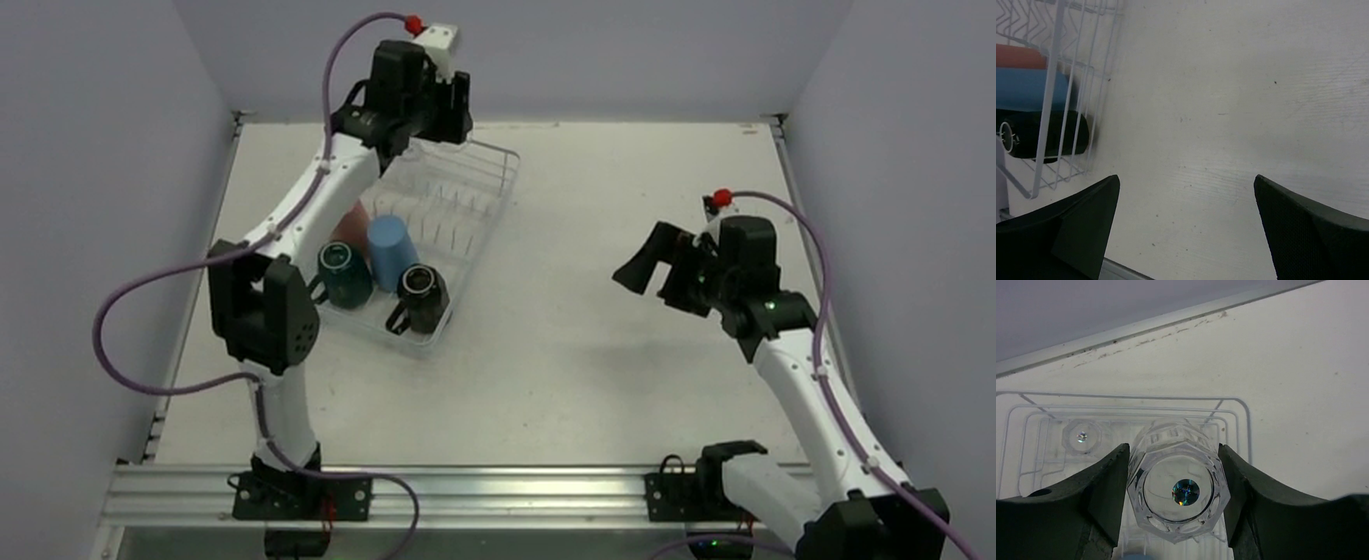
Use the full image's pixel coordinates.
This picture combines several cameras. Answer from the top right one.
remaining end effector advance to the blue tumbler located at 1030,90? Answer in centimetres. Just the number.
23
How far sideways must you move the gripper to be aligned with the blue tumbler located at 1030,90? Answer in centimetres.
left 26
